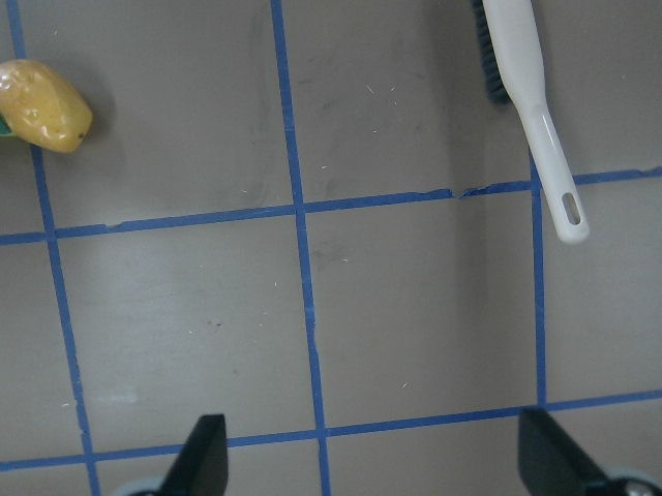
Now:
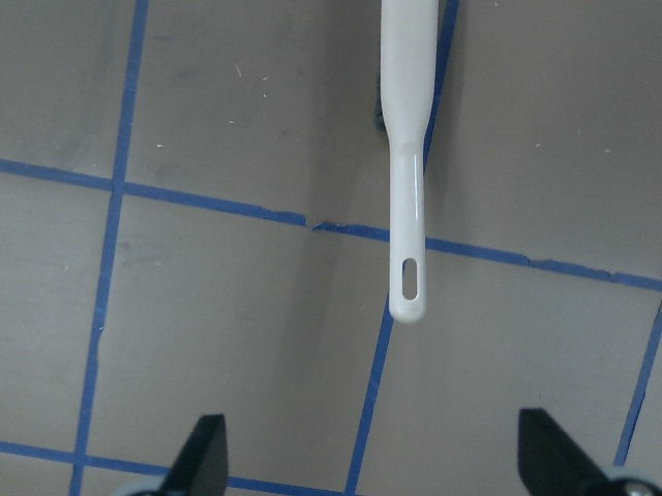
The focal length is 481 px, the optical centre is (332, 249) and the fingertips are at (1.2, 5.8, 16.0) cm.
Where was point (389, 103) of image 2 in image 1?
[510, 79]
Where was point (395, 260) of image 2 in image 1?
[554, 198]
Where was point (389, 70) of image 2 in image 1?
[505, 53]
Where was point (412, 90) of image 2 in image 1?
[527, 63]
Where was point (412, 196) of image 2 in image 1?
[550, 144]
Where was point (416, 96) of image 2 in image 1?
[531, 67]
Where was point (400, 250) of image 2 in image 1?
[557, 188]
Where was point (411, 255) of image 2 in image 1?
[567, 190]
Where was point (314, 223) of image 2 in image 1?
[460, 193]
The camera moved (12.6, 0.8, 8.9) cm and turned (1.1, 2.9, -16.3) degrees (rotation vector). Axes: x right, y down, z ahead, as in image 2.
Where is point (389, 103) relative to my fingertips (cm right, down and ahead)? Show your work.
Same point in image 1: (510, 79)
Lens distortion: small
Corrected for the turn = (510, 79) rotated by (-1.1, -2.9, 16.3) degrees = (520, 144)
Shift in x = 520 − 389 = 131 px
Pixels from centre = 520 − 332 = 188 px
Depth = (focal length × move right − pixels from centre × move ahead) ÷ shift = (481 × 12.6 − 188 × 8.9) ÷ 131 = (6060.6 − 1673.2) ÷ 131 = 4387.4 ÷ 131 = 33.5 cm
Right of the camera = (x − centre x) × depth ÷ focal length = (389 − 332) × 33.5 ÷ 481 = 4.0 cm
Down from the camera = (y − centre y) × depth ÷ focal length = (103 − 249) × 33.5 ÷ 481 = -10.2 cm
From the fingertips = (right, down, depth) − fingertips = (4.0, -10.2, 33.5) − (1.2, 5.8, 16.0) = (2.8, -16.0, 17.5) cm
If I closed now, would that point be between the fingertips? no
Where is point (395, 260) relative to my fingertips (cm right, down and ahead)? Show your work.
Same point in image 1: (554, 198)
Lens distortion: small
Corrected for the turn = (554, 198) rotated by (-1.1, -2.9, 16.3) degrees = (529, 268)
Shift in x = 529 − 395 = 134 px
Pixels from centre = 529 − 332 = 197 px
Depth = (focal length × move right − pixels from centre × move ahead) ÷ shift = (481 × 12.6 − 197 × 8.9) ÷ 134 = (6060.6 − 1753.3) ÷ 134 = 4307.3 ÷ 134 = 32.1 cm
Right of the camera = (x − centre x) × depth ÷ focal length = (395 − 332) × 32.1 ÷ 481 = 4.2 cm
Down from the camera = (y − centre y) × depth ÷ focal length = (260 − 249) × 32.1 ÷ 481 = 0.7 cm
From the fingertips = (right, down, depth) − fingertips = (4.2, 0.7, 32.1) − (1.2, 5.8, 16.0) = (3.0, -5.1, 16.1) cm
If I closed now, would that point be between the fingertips? no
